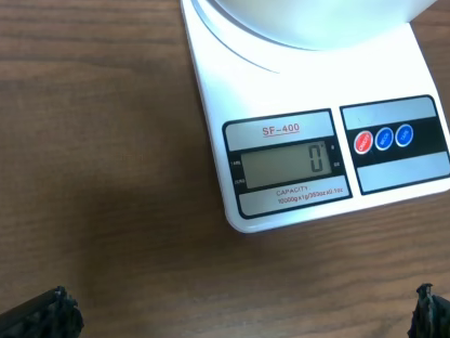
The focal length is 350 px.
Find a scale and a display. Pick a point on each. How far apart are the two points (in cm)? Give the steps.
Scale: at (330, 140), depth ≈ 20.8 cm
Display: at (292, 163), depth ≈ 20.1 cm
Offset across the image ≈ 2.7 cm
Depth offset = 20.8 - 20.1 = 0.7 cm
Total distance = sqrt(offset across the image^2 + depth offset^2) = sqrt(2.7^2 + 0.7^2) = 2.8 cm
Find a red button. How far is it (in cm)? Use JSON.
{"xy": [365, 138], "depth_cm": 21.3}
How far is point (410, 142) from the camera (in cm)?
21.8
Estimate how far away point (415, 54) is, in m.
0.234
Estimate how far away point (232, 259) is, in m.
0.197
